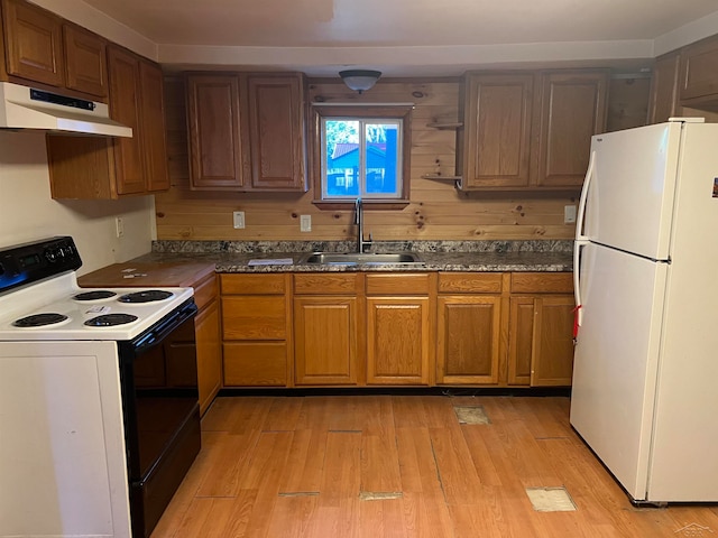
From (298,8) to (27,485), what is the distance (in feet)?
7.39

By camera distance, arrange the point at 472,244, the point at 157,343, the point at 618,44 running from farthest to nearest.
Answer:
1. the point at 472,244
2. the point at 618,44
3. the point at 157,343

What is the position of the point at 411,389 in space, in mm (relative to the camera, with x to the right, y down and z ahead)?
(336, 778, 3541)

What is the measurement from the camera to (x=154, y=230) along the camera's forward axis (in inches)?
152

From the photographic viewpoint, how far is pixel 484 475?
2.61m

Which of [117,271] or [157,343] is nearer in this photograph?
[157,343]

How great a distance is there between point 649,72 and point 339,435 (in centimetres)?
302

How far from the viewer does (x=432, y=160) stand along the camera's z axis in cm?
379

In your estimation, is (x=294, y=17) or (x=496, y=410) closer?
(x=294, y=17)

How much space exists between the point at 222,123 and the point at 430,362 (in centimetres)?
200

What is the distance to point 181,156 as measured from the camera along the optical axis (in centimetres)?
377

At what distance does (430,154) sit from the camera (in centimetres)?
379

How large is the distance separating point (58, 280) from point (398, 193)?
2.22 m

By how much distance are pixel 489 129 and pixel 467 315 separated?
1187 mm

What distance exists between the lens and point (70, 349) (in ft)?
6.36

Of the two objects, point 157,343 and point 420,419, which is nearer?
point 157,343

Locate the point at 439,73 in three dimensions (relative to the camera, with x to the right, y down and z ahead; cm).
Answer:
(52, -128, 358)

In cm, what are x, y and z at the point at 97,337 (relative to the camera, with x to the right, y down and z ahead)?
(-93, 24, 194)

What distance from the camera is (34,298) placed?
7.62 feet

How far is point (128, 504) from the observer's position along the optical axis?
6.66 ft

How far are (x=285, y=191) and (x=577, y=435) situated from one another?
2276 mm

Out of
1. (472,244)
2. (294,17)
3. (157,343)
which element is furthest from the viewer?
(472,244)

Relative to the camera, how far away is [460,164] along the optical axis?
3.68 metres
